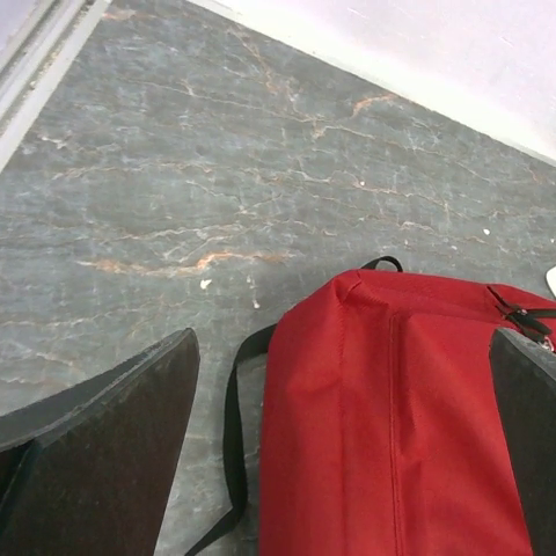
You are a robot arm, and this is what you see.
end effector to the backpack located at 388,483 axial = 2.0 cm
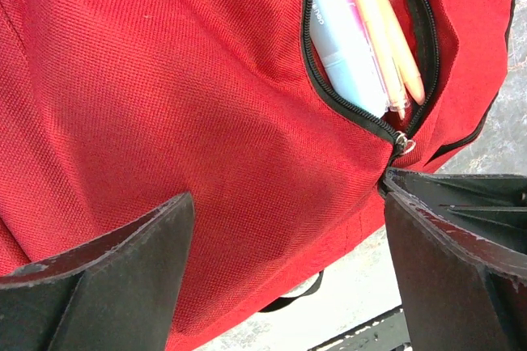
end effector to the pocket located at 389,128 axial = 5.6 cm
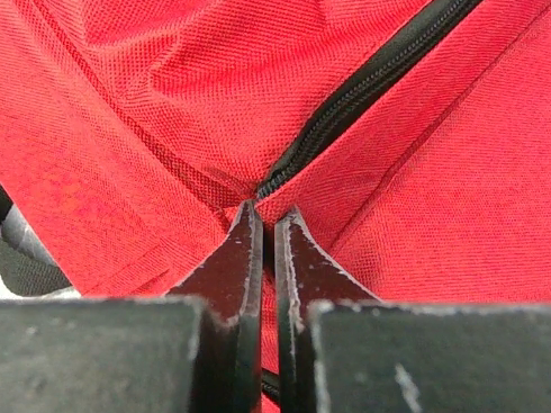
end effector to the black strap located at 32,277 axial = 1.8 cm
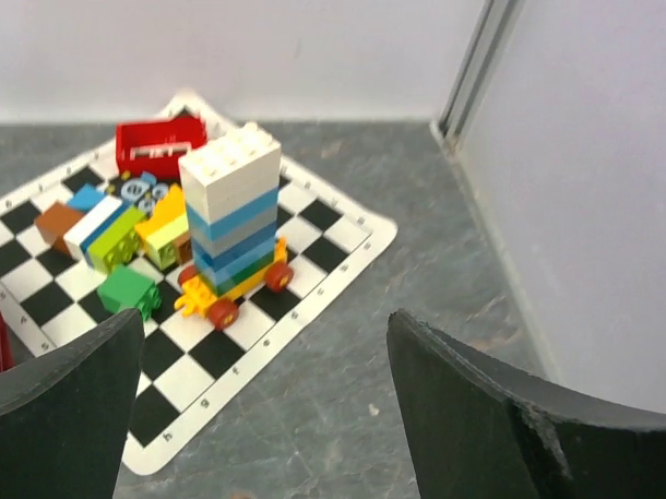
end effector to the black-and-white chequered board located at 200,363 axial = 10.5 cm
